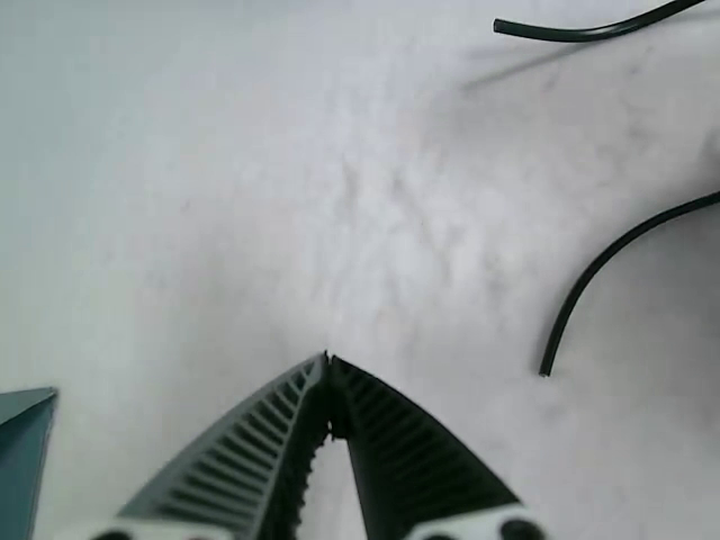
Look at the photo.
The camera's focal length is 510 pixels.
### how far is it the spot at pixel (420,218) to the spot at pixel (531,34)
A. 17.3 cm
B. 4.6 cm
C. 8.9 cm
C.

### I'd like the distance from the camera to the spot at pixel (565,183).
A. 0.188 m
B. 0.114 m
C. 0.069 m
A.

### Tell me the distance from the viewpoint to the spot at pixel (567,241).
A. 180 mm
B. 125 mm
A.

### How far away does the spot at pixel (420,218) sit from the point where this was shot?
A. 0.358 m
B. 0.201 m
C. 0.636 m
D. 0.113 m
B.

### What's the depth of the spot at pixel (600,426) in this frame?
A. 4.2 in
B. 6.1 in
B.

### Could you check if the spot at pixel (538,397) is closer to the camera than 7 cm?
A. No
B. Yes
A.

